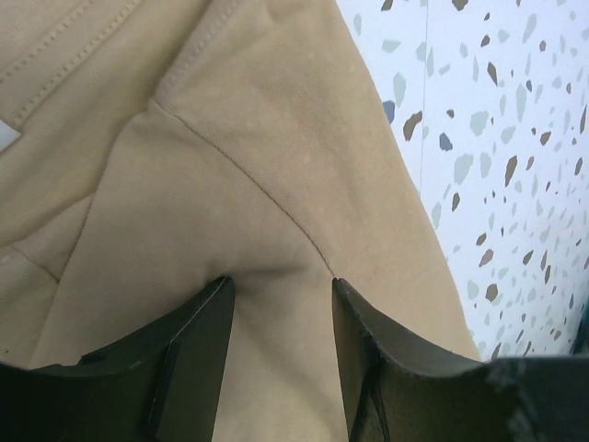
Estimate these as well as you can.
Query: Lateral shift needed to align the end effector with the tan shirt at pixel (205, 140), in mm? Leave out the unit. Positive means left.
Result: 26
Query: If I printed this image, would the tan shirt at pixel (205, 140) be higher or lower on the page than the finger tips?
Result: higher
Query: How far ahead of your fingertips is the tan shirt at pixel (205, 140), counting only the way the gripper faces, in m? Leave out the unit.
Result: 0.029
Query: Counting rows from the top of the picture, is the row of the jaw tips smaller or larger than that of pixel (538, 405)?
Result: smaller
